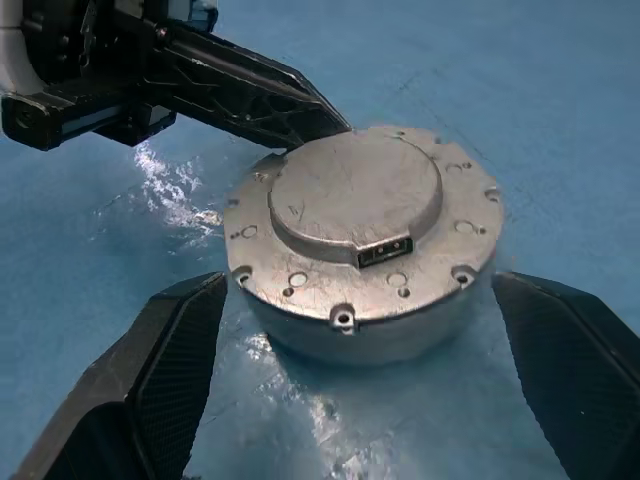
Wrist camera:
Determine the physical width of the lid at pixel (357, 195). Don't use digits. Three inches
